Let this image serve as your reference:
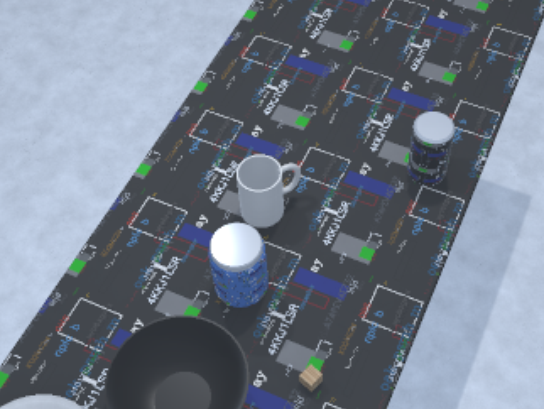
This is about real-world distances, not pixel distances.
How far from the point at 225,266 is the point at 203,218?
20.6 centimetres

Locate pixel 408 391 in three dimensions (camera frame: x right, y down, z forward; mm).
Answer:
(299, 409, 1904)

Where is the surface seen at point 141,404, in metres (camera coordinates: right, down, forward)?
(-0.184, 0.281, 1.241)

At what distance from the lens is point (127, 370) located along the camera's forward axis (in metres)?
1.244

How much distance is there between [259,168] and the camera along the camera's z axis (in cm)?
138.7

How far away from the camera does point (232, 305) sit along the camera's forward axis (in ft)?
4.337

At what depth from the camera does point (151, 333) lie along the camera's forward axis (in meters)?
1.256

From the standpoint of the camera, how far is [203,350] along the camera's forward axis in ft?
4.171

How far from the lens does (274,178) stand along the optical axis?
4.579 ft

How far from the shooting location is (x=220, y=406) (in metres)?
1.236

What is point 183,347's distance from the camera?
1.276 meters

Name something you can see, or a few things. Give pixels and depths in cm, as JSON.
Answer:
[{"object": "can", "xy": [429, 147], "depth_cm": 135.1}, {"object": "mug", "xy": [262, 201], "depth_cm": 134.6}, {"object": "bowl", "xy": [176, 384], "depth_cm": 126.2}, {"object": "jar", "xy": [239, 264], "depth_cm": 123.1}]
